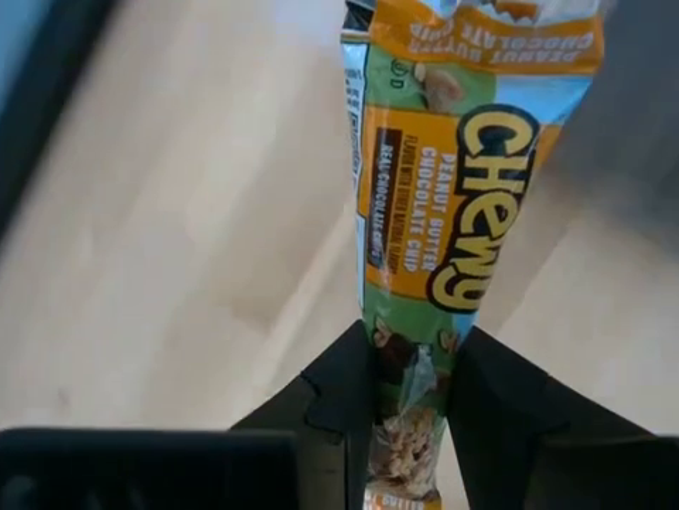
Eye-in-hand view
<question>distance camera the spot at column 10, row 421
(Unit: centimetres)</question>
<answer>24.7</answer>
<question>Depth reading at the peanut butter granola bar at column 457, row 186? (Unit: centimetres)</question>
<answer>7.2</answer>
<question>Work out whether the spot at column 549, row 55 or the spot at column 276, row 82 is the more distant one.</question>
<answer>spot at column 276, row 82</answer>
